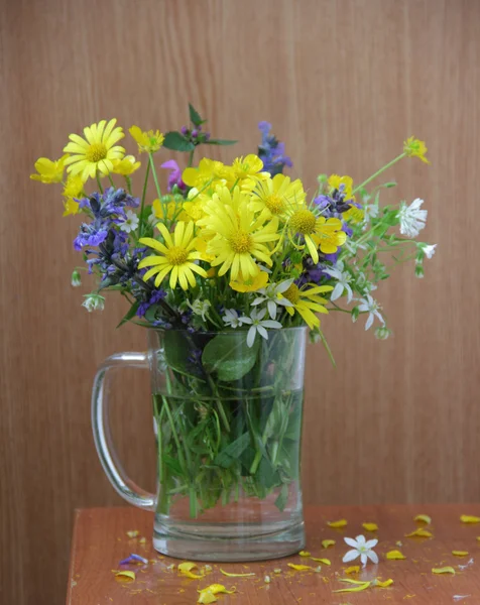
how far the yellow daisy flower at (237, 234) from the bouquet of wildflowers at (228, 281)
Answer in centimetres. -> 5.3 cm
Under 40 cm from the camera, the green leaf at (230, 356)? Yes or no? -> No
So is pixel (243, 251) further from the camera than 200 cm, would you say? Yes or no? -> No
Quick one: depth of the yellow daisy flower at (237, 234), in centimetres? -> 80.7 cm
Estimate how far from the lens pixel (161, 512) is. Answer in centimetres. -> 88.2 cm
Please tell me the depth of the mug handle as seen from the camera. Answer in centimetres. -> 92.5 cm
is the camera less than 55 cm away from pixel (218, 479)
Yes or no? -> No
